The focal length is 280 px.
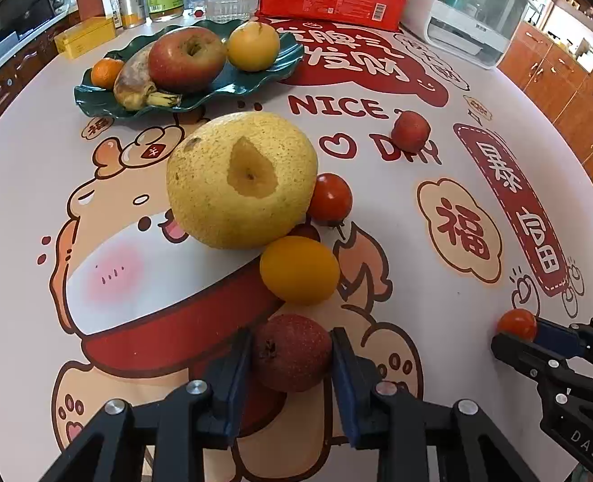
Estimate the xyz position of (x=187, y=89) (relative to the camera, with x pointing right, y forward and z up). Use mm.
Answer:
(-87, 191, 127)

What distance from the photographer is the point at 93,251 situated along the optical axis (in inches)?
5.33

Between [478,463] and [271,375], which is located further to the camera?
[271,375]

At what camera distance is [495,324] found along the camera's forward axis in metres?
0.147

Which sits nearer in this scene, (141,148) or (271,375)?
(271,375)

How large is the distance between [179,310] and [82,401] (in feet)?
0.260

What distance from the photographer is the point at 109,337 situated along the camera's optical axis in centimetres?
11.4

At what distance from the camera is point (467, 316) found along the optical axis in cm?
14.7

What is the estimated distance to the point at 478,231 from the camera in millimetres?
183

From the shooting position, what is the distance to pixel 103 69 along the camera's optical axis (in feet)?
0.611

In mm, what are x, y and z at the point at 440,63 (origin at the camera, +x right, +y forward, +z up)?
(264, 381, 333)

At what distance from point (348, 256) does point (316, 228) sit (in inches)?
0.98

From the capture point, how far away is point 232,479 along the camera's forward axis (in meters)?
0.090

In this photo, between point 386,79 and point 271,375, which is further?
point 386,79

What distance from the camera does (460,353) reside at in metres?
0.135

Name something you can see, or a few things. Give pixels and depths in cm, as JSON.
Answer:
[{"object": "orange fruit", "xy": [300, 270], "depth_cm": 11.9}, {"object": "green plate", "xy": [194, 96], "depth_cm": 20.1}, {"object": "big yellow pear", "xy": [241, 180], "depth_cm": 11.4}, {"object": "small fruit", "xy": [292, 352], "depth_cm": 9.9}, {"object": "banana", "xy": [133, 81], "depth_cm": 16.9}]

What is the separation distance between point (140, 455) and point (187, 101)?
0.228 metres

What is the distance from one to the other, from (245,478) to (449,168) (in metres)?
0.267
